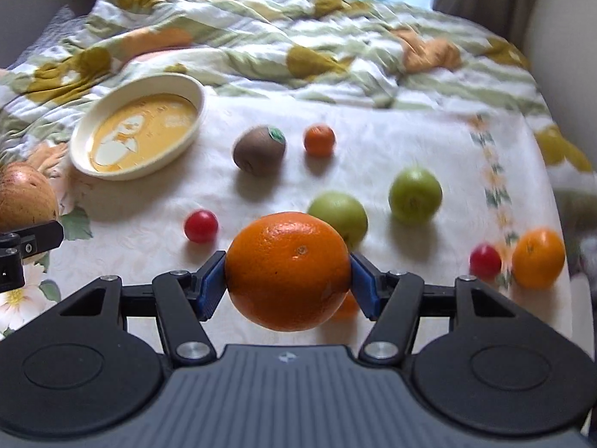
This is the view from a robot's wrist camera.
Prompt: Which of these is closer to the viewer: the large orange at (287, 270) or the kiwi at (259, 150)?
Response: large orange

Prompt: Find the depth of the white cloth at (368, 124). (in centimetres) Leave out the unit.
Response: 38.1

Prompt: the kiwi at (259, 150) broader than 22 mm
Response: yep

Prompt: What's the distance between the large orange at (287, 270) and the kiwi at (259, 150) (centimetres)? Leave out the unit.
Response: 21.5

